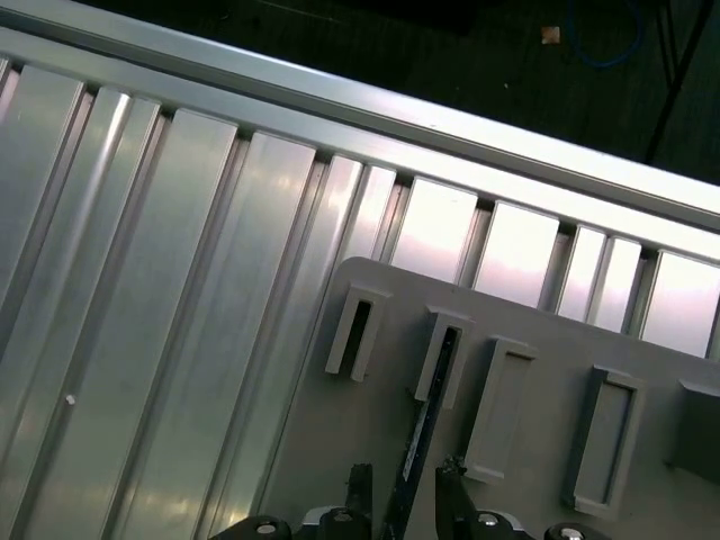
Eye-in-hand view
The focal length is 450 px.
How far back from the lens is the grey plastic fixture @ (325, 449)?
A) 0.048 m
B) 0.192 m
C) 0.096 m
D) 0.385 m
B)
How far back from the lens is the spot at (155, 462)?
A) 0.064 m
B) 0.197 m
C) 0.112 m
B)
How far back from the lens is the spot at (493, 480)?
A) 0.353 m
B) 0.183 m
B)
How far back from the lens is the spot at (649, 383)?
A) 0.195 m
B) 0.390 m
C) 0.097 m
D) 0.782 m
A)
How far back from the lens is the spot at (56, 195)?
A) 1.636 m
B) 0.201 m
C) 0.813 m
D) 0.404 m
B)
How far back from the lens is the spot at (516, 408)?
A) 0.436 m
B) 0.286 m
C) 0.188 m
C)
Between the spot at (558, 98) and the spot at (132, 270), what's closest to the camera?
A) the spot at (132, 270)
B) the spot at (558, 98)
A)
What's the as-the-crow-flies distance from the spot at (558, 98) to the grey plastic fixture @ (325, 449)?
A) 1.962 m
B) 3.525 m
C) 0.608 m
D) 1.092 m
D)
